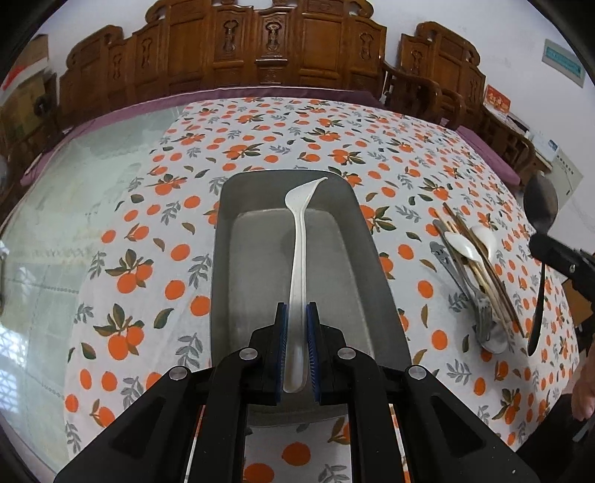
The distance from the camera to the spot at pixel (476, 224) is 28.9 cm.
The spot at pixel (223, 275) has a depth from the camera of 17.9 cm.
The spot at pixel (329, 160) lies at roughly 32.9 cm from the camera.
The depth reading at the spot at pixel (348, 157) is 34.0 cm.
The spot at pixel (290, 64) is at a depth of 86.7 cm.
